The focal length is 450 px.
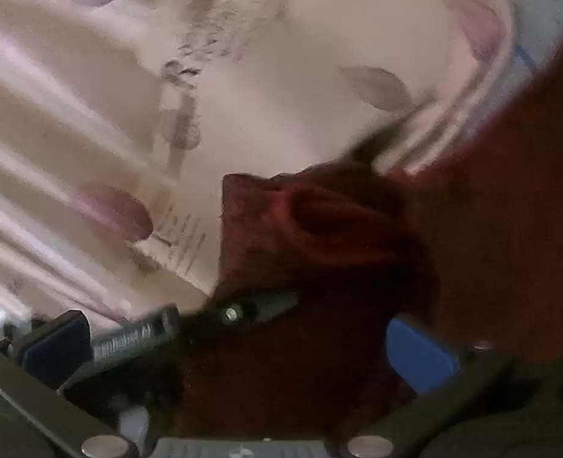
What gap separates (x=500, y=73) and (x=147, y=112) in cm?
50.0

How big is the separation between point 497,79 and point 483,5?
0.078m

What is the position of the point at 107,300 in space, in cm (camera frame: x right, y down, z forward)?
(-35.5, 14.9, 86.9)

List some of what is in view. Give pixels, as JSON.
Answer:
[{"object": "garment", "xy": [549, 229]}]

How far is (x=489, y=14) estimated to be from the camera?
39.3 centimetres

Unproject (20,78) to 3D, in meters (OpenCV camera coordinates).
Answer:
(-0.440, -0.254, 0.644)

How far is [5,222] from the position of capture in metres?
0.825

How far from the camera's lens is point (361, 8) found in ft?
1.474

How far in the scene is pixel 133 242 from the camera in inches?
26.49

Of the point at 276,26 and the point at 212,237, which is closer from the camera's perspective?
the point at 276,26

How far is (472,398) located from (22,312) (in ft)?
5.299

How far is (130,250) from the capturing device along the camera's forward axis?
89.5 cm

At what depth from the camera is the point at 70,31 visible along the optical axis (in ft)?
1.716

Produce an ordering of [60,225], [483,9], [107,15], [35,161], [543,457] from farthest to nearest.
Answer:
[60,225] → [35,161] → [107,15] → [483,9] → [543,457]

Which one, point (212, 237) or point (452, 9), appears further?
point (212, 237)

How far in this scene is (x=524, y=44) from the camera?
1.213ft

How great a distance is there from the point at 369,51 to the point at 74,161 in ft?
1.585

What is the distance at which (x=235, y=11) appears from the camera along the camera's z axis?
0.456 m
